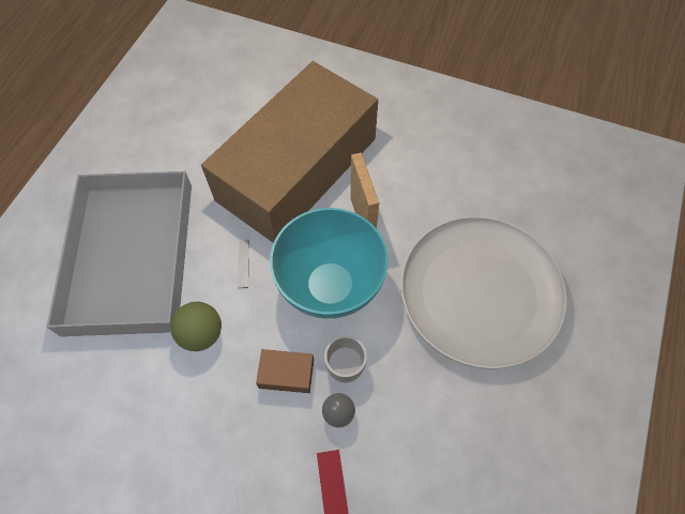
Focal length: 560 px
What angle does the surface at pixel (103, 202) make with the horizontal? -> approximately 0°
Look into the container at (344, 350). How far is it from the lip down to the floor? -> approximately 1.4 inches
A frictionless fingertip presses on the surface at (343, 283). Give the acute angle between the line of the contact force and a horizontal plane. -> approximately 90°
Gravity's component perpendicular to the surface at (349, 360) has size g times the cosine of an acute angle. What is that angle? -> approximately 0°
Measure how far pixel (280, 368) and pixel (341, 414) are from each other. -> approximately 4.0 inches
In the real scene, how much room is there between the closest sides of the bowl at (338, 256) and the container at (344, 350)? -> approximately 0.9 inches
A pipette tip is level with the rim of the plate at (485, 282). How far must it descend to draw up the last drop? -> approximately 0.9 inches
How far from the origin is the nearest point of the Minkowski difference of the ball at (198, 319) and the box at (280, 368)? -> approximately 2.4 inches
